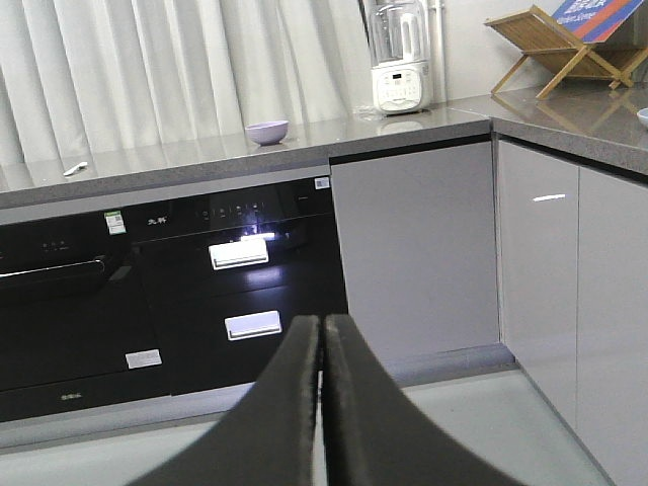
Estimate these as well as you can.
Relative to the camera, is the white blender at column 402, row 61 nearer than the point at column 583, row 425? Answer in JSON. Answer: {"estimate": false}
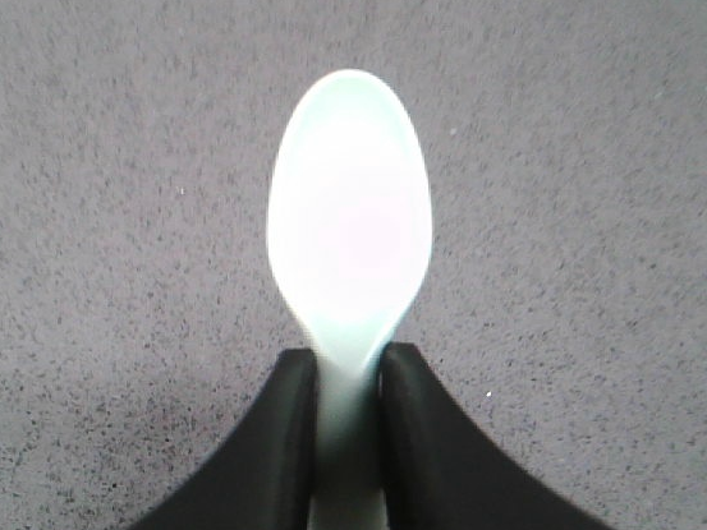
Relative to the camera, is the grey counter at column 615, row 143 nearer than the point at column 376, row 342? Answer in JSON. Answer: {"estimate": false}
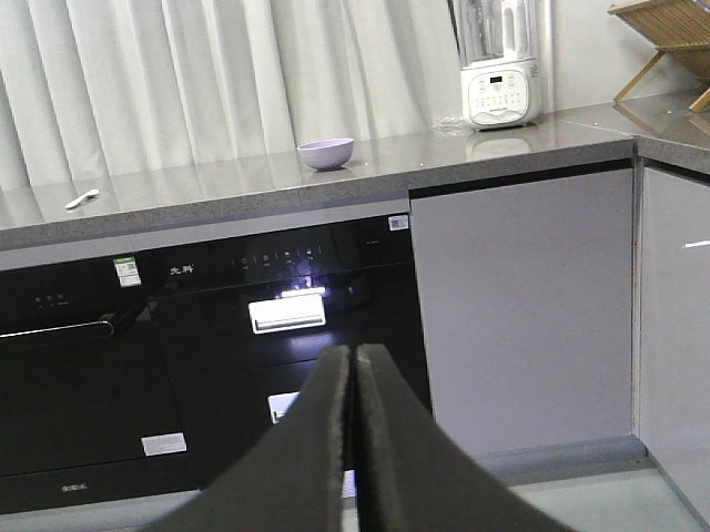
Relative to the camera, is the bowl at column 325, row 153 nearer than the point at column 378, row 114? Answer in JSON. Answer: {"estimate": true}
